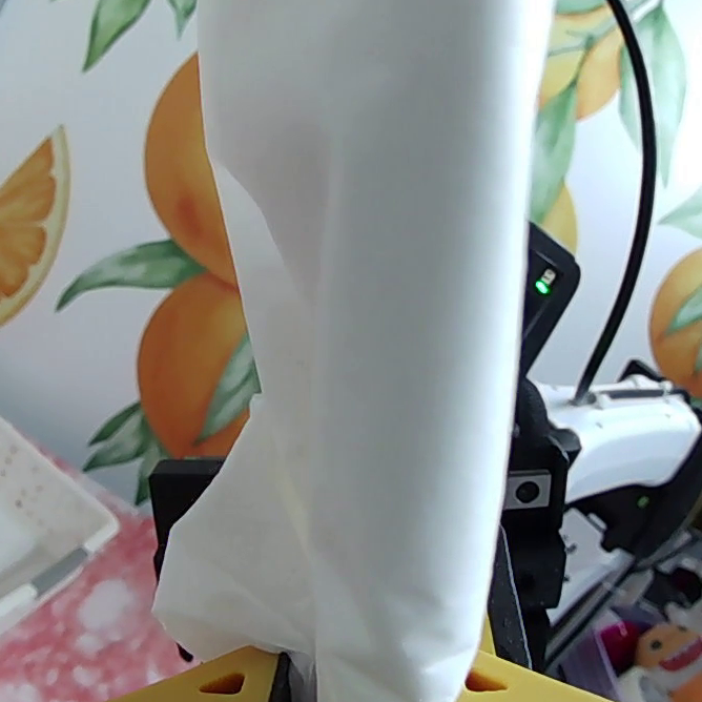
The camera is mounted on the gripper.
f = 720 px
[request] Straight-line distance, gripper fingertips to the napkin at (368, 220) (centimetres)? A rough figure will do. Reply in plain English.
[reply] Right now, the napkin at (368, 220) is 7 centimetres from the gripper tips.
